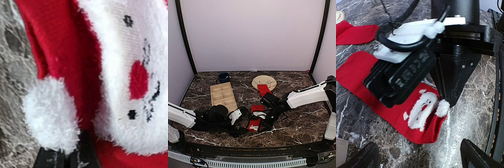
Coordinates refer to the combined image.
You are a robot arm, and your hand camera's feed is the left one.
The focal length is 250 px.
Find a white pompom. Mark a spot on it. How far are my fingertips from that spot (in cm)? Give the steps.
Where the fingertips would meet: at (67, 144), depth: about 8.1 cm
White pompom: at (49, 115), depth: about 6.8 cm
Forward = object depth - fingertip depth = 6.8 - 8.1 = -1.3 cm
Right of the fingertips: about -0.5 cm
Down from the fingertips: about -1.4 cm
Straight-line distance = sqrt(forward^2 + right^2 + down^2) = sqrt((-1.3)^2 + (-0.5)^2 + (-1.4)^2) = 2.0 cm
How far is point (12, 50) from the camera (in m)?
0.126
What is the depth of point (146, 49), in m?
0.076
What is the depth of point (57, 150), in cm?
6.6
